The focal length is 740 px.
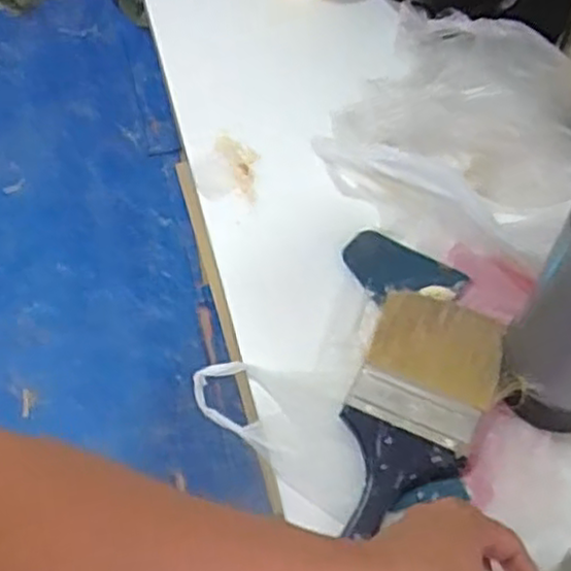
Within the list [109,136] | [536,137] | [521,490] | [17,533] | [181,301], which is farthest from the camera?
[109,136]

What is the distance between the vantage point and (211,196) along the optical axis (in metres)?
0.702

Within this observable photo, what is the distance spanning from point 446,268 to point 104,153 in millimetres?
1225

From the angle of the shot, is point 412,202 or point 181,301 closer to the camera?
point 412,202

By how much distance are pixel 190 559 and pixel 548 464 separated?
314 mm

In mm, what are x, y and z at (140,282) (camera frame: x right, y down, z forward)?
(-299, -5, 1509)

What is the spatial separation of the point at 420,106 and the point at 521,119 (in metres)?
0.083

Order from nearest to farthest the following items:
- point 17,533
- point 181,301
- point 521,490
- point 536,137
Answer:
point 17,533 → point 521,490 → point 536,137 → point 181,301

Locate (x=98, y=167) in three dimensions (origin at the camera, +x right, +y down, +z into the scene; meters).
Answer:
(-0.426, -0.268, 1.662)

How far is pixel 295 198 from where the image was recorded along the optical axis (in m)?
0.709

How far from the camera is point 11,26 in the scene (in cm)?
183.0

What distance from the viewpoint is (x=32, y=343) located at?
4.865 ft

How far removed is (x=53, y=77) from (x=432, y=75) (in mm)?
1361

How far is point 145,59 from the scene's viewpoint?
1.805 metres

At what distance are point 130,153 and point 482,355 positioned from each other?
1.264 m

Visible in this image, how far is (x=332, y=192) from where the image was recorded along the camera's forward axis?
2.268 ft

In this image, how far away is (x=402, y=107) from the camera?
0.646 meters

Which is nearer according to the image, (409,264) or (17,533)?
(17,533)

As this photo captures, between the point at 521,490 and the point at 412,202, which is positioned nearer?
the point at 521,490

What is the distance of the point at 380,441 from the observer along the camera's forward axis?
55.5cm

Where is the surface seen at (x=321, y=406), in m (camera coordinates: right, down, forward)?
(0.027, 0.094, 0.576)

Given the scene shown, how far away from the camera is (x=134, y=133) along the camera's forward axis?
66.23 inches

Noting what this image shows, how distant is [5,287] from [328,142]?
42.35 inches
